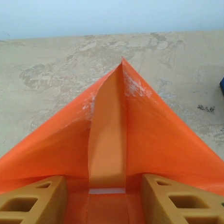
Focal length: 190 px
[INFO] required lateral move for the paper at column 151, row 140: right
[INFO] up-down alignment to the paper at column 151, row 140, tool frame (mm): up by 25
